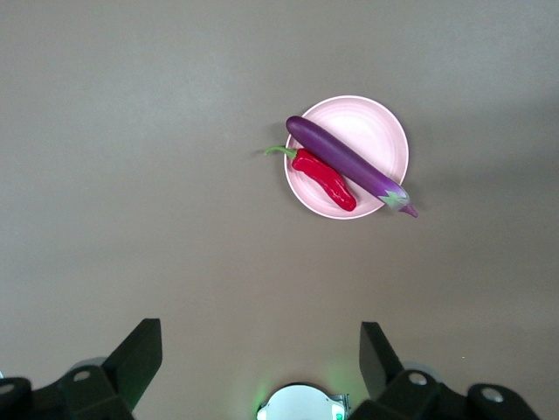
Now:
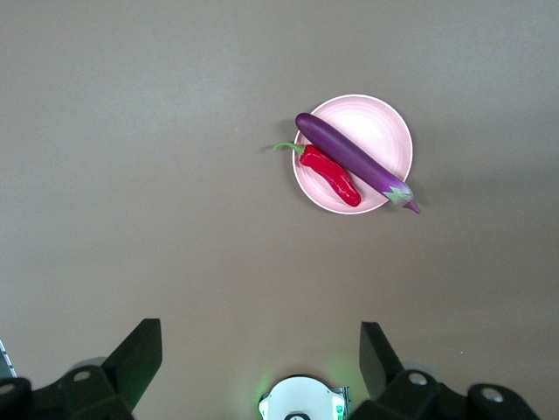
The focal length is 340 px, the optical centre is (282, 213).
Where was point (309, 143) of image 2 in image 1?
[301, 146]
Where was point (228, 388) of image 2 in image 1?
[225, 396]
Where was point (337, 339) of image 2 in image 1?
[335, 346]
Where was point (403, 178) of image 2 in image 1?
[399, 181]
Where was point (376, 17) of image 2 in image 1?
[367, 14]
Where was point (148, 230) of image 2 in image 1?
[139, 239]
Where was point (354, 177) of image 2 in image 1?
[348, 181]
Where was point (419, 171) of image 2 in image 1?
[416, 172]
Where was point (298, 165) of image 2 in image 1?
[290, 170]
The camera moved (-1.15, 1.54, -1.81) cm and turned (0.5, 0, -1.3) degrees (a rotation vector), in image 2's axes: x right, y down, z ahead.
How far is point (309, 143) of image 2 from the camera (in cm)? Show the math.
In image 1: (301, 146)
Lens distortion: small
Without the rotation = (301, 146) rotated by (-0.5, 0, 1.3) degrees = (302, 150)
Parallax in x = 302 - 309 = -7 px, too small to triangulate
Depth by eye ≈ 57.6 cm
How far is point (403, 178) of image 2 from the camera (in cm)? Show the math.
In image 1: (399, 181)
Lens distortion: small
Without the rotation = (399, 181) rotated by (-0.5, 0, 1.3) degrees = (400, 187)
Parallax in y = 187 - 178 = 9 px, too small to triangulate
Depth by eye ≈ 57.6 cm
